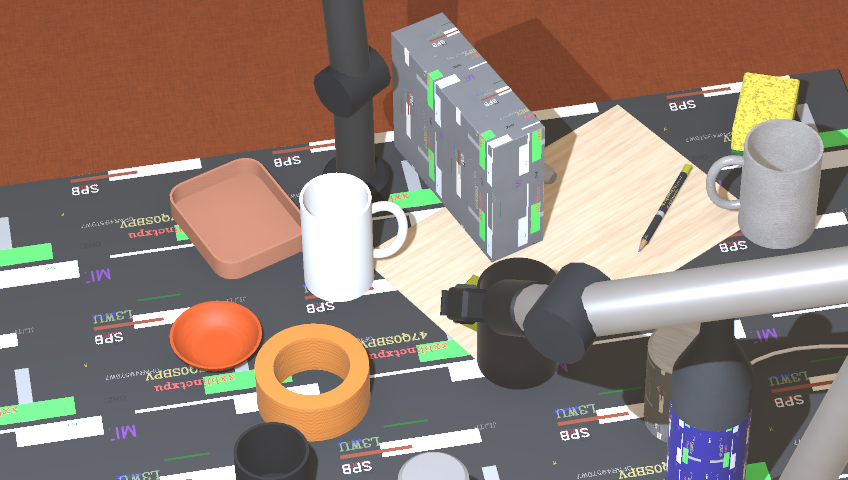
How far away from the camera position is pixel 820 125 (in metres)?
3.345

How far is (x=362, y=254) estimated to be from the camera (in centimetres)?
313.7

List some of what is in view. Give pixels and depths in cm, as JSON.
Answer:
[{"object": "bowl", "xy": [215, 335], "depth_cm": 313.7}, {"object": "sponge", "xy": [762, 104], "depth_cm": 331.3}]

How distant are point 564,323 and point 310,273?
630 millimetres

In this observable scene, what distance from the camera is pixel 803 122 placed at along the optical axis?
3.348m

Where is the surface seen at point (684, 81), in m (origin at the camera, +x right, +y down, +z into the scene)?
(0.360, -0.219, 4.273)

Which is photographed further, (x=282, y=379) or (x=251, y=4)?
(x=251, y=4)

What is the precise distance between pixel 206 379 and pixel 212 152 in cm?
111.9

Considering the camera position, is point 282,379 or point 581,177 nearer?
point 282,379

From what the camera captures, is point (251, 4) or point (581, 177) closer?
point (581, 177)

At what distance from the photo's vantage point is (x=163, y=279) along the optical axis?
3.198m

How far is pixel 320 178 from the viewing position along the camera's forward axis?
3135mm

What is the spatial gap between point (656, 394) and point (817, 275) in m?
0.515

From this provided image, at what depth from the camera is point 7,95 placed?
14.016 ft

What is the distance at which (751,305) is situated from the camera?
2530mm

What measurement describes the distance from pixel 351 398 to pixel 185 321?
0.216m

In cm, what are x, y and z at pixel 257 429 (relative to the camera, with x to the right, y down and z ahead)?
(-15.9, 18.1, 295.8)

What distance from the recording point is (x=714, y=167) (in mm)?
3181
